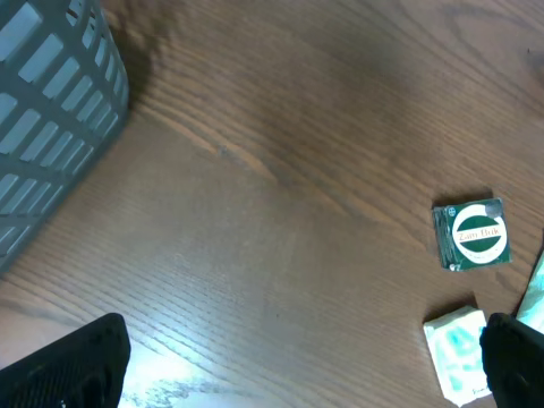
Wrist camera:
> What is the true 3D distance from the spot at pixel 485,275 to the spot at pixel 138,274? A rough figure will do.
Somewhere around 13 in.
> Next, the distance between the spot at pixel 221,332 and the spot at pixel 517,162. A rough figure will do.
Just about 14 in.
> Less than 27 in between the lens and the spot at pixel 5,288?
Yes
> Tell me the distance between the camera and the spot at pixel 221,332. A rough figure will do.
It's 13 in away.
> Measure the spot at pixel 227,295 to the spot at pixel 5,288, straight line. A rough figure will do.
About 7 in, straight-line.
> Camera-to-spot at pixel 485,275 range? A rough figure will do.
Around 14 in.
